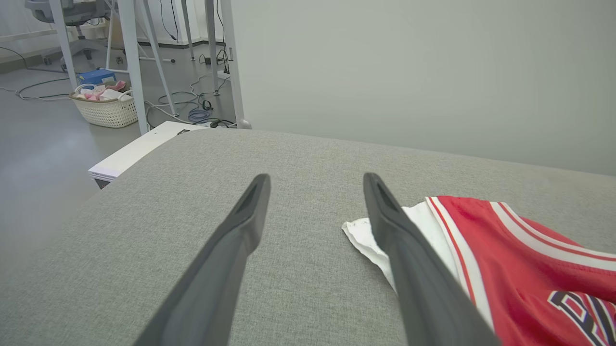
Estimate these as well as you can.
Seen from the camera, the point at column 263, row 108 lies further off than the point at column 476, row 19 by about 0.25 m.
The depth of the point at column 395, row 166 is 0.37 m.
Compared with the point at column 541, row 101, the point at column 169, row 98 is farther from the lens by 0.71 m.
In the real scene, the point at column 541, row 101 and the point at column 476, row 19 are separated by 0.25 m, point to point.
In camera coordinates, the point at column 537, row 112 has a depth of 0.53 m.
